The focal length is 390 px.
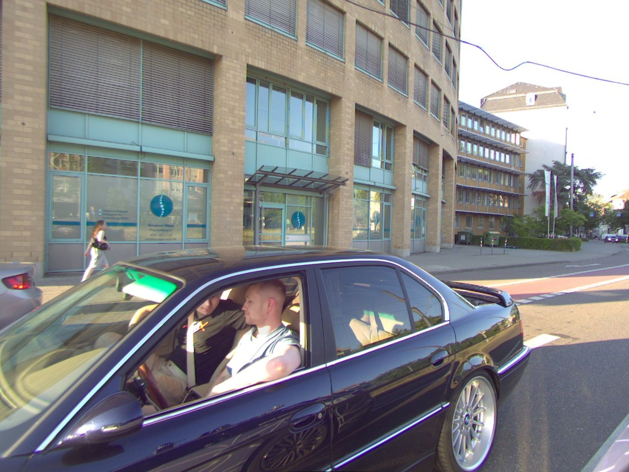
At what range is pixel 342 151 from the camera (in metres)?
16.5

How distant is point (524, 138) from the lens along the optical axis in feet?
195

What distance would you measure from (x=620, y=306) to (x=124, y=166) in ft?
48.7

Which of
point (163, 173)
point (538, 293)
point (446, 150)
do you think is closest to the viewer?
point (538, 293)

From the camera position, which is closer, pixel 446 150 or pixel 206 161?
pixel 206 161

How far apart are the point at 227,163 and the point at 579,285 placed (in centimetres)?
1163

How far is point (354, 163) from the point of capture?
17104 millimetres

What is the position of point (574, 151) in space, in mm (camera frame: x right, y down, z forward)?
(33034, -10296, 48302)

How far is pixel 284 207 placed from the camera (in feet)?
50.8

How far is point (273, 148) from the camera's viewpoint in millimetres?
15045

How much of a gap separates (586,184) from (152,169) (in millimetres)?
55236

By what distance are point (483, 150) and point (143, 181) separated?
48617 millimetres

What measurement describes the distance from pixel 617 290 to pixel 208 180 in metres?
12.8

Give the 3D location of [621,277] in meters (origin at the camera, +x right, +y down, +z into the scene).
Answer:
(11.39, 1.48, 14.10)

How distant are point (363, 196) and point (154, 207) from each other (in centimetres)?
1299

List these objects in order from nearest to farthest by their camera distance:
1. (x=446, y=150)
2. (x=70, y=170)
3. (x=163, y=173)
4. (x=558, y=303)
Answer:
(x=558, y=303), (x=70, y=170), (x=163, y=173), (x=446, y=150)

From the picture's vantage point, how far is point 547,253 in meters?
28.7

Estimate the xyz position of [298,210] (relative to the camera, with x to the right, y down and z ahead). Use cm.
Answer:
(-65, -100, 1597)

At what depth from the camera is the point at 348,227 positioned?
1692 cm

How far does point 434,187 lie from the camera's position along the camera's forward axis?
25.2 metres

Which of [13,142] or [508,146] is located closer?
[13,142]

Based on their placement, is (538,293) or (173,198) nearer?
(538,293)

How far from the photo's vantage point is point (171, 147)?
12.7m
